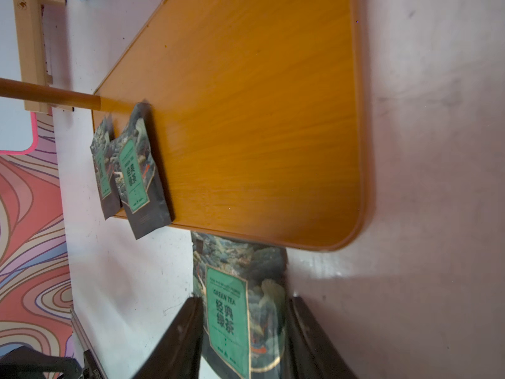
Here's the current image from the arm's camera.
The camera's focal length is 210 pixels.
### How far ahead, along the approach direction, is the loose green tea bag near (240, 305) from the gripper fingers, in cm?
0.8 cm.

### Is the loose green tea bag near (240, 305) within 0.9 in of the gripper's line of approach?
Yes.

